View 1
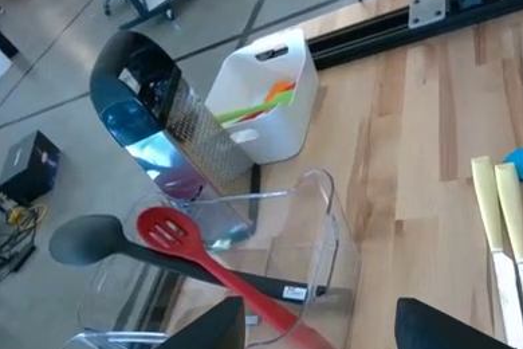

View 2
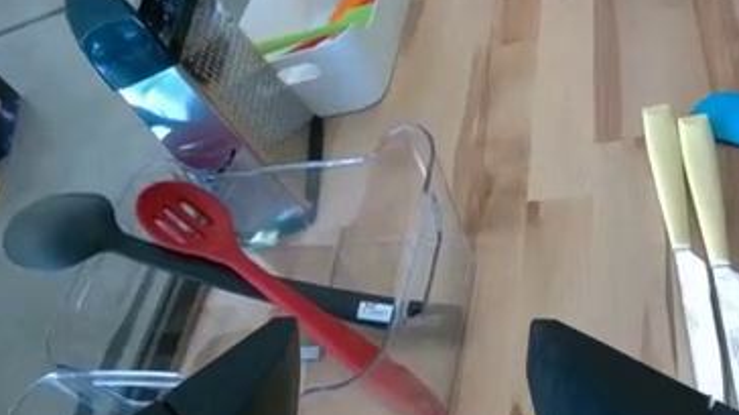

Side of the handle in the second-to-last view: right.
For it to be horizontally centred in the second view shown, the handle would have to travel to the left.
